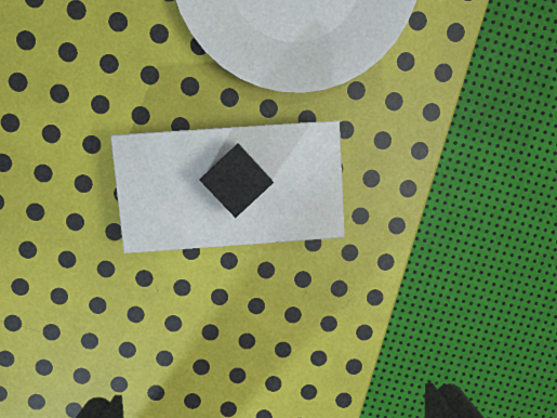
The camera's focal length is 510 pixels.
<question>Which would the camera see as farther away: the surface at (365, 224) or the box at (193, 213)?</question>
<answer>the surface at (365, 224)</answer>
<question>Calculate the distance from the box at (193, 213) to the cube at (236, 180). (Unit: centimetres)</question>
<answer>5.2 cm</answer>
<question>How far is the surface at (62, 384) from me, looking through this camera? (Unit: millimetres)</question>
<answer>414 mm</answer>
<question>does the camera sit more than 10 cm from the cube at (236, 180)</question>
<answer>yes</answer>
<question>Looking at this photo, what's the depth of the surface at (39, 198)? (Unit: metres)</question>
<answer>0.396 m</answer>
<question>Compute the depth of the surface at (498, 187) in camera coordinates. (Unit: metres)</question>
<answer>1.134 m</answer>
